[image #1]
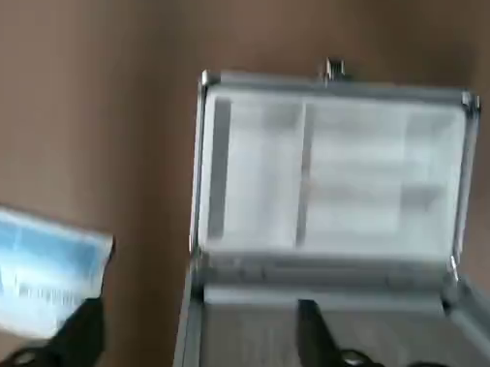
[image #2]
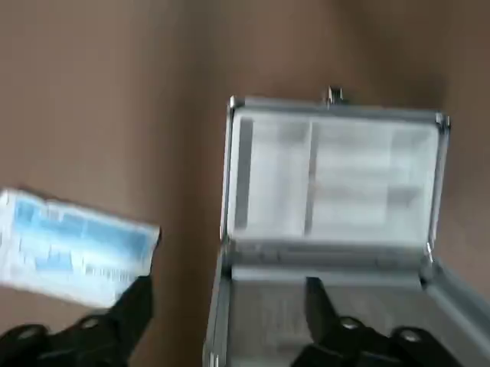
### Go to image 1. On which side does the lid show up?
Right

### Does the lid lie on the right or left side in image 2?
Right

